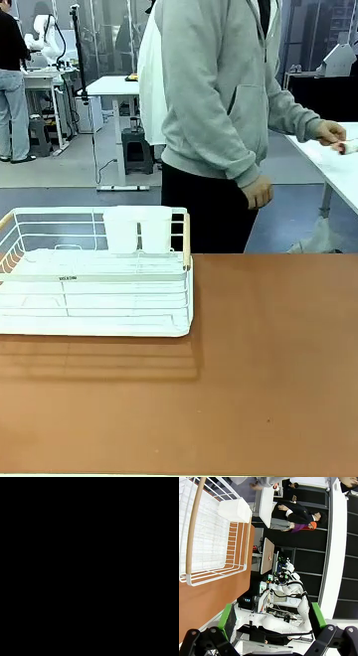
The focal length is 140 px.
The distance of the surface at column 237, row 526 from the rack seen at column 204, row 533 is about 0.34 meters.
The surface at column 273, row 512 lies at a distance from the surface at column 267, row 577 of about 1.23 meters.
Measured from the camera, the rack seen at column 204, row 533 is 0.50 meters away.
Comparing the surface at column 329, row 534 with the surface at column 273, row 512, the object at greater depth is the surface at column 329, row 534.
The photo places the surface at column 340, row 513 at a depth of 4.53 meters.
The camera sees the surface at column 267, row 577 at a depth of 2.64 meters.
